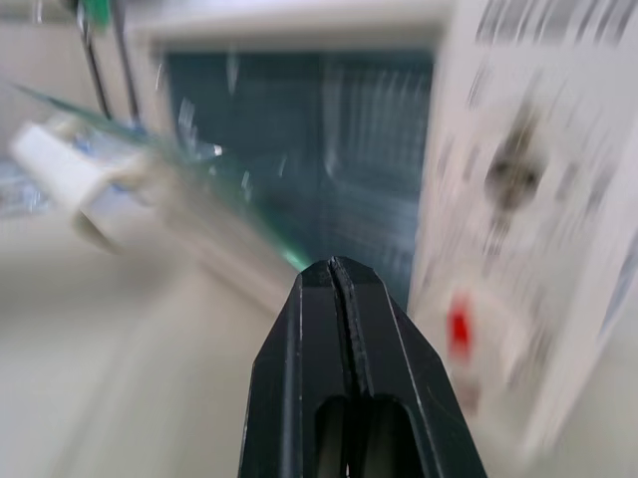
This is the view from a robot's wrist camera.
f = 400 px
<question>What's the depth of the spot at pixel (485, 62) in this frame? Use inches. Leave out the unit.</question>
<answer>5.3</answer>
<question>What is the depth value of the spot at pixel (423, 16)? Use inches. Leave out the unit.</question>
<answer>5.6</answer>
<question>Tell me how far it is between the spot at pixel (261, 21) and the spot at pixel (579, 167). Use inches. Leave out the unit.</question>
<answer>6.8</answer>
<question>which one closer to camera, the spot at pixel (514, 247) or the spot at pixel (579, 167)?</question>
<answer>spot at pixel (579, 167)</answer>
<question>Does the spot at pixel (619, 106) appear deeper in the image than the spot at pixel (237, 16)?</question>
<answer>No.</answer>
